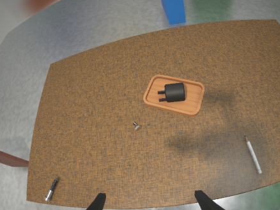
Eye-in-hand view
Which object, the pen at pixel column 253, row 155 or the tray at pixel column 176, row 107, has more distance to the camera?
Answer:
tray
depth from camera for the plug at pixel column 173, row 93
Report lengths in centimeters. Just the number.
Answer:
38.4
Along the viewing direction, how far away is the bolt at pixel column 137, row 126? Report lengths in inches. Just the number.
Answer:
15.7
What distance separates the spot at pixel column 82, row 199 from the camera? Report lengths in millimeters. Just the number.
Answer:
353
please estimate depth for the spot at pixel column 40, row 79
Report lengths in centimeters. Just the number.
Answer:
209.7
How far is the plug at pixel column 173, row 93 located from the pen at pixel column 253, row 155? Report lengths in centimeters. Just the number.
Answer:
23.1
